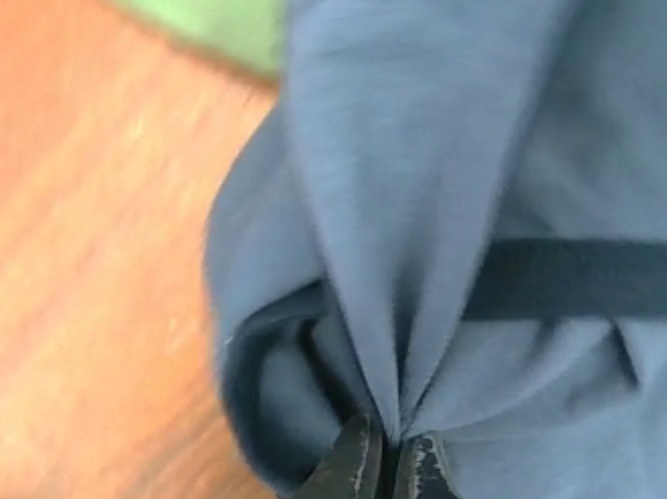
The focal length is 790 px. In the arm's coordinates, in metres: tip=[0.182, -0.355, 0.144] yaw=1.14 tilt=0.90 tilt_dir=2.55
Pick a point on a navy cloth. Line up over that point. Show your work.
Navy cloth: pixel (552, 213)
Where the gripper would land: (336, 394)
Offset right in the image ≈ 0.029 m
Offset up in the image ≈ 0.042 m
Image right, in the arm's axes = (cos(yaw), sin(yaw)) = (cos(1.14), sin(1.14)) = (0.418, 0.909)
Image up, in the arm's axes = (-sin(yaw), cos(yaw)) = (-0.909, 0.418)
Move = offset right · image right + offset up · image up = 0.029 · (0.418, 0.909) + 0.042 · (-0.909, 0.418) = (-0.026, 0.044) m
Target = tip + move = (0.182, -0.355) + (-0.026, 0.044) = (0.156, -0.311) m
Length of the move = √((-0.026)² + 0.044²) = 0.051 m
Lined up to begin with (within 0.02 m)? 0.051 ≥ 0.02, so no
